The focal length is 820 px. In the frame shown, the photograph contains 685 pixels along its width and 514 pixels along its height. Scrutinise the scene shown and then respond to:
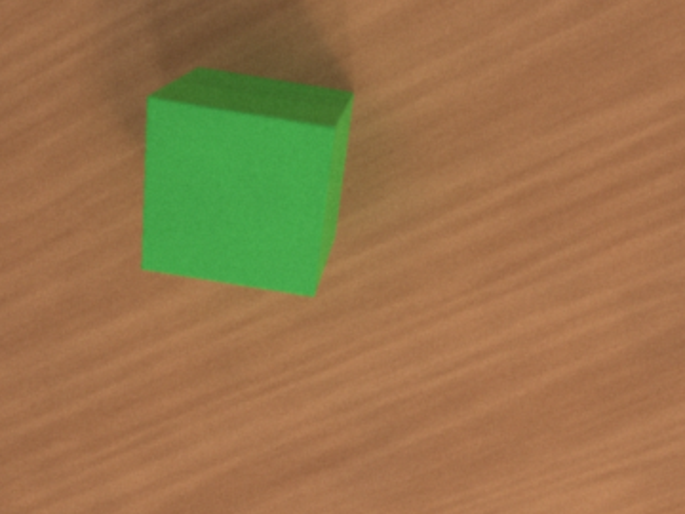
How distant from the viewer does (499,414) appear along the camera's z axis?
21.1 centimetres

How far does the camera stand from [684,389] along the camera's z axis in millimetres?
202

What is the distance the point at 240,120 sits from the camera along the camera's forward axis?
0.154 metres

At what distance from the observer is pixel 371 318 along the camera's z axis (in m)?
0.205

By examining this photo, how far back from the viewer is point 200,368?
8.48 inches

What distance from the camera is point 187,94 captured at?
0.160 meters

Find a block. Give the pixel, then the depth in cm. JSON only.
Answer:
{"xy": [244, 179], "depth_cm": 15.8}

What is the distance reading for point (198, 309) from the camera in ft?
0.686

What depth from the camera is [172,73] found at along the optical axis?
188 mm
